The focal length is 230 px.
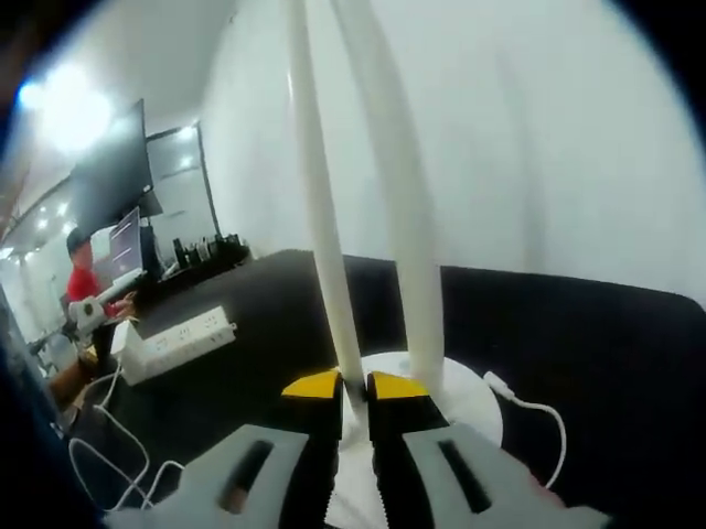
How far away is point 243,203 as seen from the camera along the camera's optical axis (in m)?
1.22

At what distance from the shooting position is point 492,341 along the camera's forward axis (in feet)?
0.59

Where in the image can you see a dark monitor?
(111, 176)

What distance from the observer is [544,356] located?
13.5 centimetres

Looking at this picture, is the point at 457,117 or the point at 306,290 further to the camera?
the point at 306,290

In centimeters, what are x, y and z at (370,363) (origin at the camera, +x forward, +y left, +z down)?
(18.2, -1.2, 7.9)

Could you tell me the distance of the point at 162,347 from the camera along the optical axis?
22.7 cm

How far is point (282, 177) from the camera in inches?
29.30

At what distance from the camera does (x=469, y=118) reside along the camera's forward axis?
262 millimetres

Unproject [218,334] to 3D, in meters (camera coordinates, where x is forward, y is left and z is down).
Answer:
(0.265, 0.182, 0.090)

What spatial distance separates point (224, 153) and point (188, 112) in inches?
56.07

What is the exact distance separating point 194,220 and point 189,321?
248.3cm

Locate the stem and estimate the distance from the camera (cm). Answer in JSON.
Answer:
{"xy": [319, 209], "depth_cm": 8.1}

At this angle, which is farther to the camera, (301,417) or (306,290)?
(306,290)

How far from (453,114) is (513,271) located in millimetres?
260

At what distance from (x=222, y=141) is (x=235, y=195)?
43.4cm

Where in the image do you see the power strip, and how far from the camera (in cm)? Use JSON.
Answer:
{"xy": [174, 337], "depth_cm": 24.8}

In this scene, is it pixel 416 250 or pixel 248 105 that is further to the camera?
pixel 248 105

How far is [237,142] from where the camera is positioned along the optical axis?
1.01m

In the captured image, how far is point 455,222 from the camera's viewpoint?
357mm
